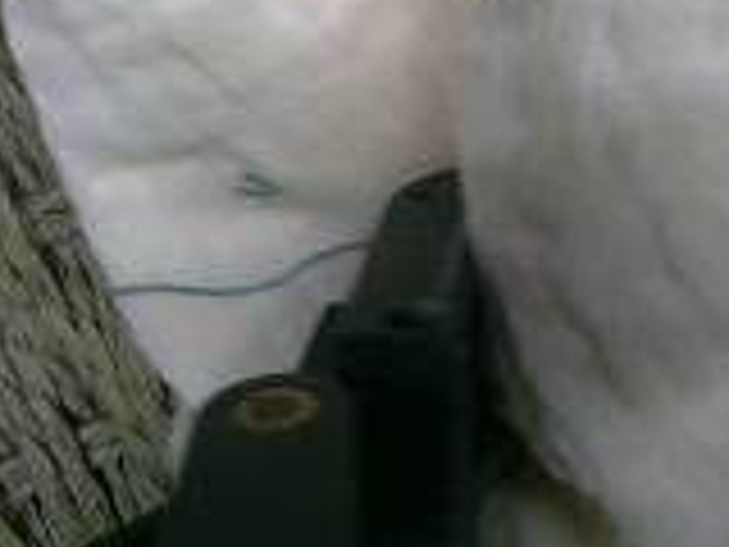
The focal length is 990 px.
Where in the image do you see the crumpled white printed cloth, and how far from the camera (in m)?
[617,52], 0.072 m

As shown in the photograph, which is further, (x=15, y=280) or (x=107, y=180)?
(x=15, y=280)

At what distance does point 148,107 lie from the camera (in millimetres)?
93

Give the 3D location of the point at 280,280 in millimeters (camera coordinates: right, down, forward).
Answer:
(-7, 0, 97)

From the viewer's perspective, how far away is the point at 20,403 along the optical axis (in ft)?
0.403

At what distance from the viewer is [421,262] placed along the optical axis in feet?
0.259

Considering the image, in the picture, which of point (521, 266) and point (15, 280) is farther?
point (15, 280)

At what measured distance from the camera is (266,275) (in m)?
0.097

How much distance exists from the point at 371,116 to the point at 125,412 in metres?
0.052

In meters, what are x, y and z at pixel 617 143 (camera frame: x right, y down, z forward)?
(0.020, -0.010, 0.074)

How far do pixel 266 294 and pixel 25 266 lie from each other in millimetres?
35

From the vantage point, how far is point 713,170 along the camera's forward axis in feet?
0.240

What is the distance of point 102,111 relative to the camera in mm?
94

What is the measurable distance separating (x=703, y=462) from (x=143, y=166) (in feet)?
0.187

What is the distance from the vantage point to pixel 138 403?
0.123m

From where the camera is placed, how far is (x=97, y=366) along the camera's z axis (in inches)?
4.78

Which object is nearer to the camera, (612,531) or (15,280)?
(612,531)

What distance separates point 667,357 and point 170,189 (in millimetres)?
48
